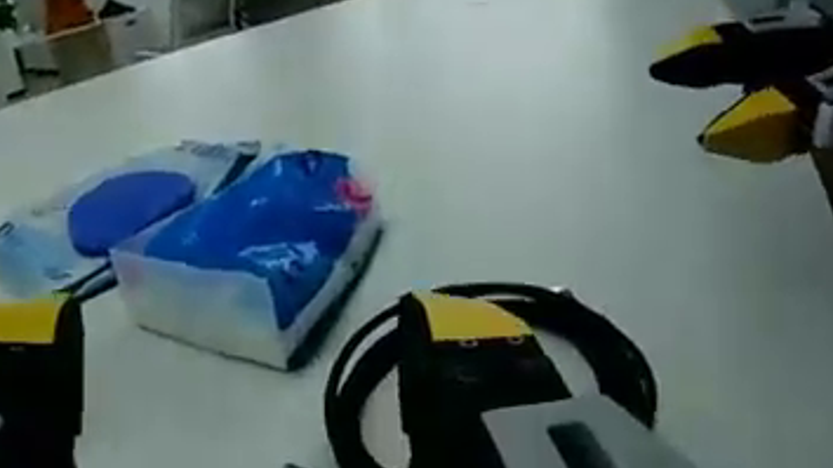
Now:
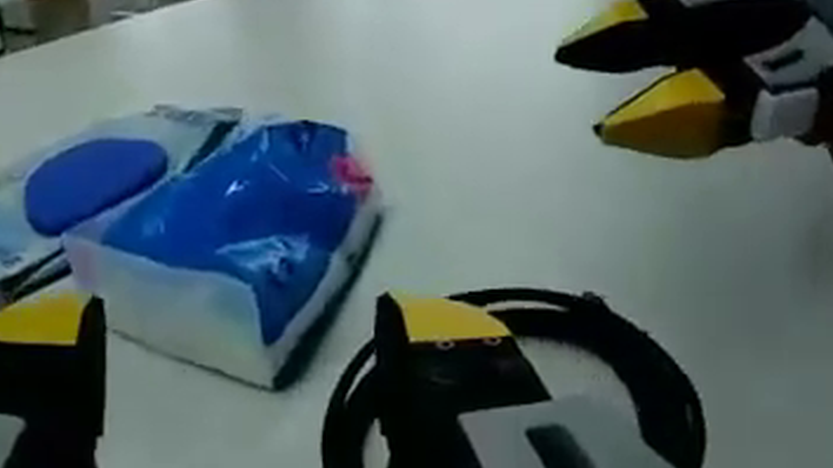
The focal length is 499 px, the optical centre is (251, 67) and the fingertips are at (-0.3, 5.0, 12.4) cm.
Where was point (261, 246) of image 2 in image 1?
[276, 250]
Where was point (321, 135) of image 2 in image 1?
[326, 162]
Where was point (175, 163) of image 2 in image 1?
[202, 190]
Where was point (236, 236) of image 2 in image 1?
[256, 241]
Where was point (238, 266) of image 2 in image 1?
[257, 265]
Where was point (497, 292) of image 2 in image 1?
[475, 287]
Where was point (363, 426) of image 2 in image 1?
[361, 396]
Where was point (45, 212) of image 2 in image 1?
[87, 236]
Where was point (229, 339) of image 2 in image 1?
[249, 328]
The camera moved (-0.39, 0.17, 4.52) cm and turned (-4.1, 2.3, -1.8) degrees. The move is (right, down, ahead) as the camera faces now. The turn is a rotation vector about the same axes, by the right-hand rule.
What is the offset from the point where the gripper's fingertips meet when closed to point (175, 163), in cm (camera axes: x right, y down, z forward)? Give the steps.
Match in image 1: (202, 190)
Lens distortion: too large to triangulate
Depth by eye ≈ 34.0 cm
Right of the camera ≈ -5.3 cm
Down from the camera ≈ 6.7 cm
Offset = (right, down, depth) - fingertips = (-5.3, 6.7, 34.0) - (-0.3, 5.0, 12.4) = (-5.0, 1.7, 21.6) cm
Is that point where the fingertips would close? no
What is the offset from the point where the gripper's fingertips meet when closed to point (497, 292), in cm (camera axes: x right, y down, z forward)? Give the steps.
Match in image 1: (475, 287)
Lens distortion: too large to triangulate
Depth by eye ≈ 17.0 cm
Right of the camera ≈ 10.1 cm
Down from the camera ≈ 9.2 cm
Offset = (right, down, depth) - fingertips = (10.1, 9.2, 17.0) - (-0.3, 5.0, 12.4) = (10.4, 4.2, 4.6) cm
Is that point where the fingertips would close? no
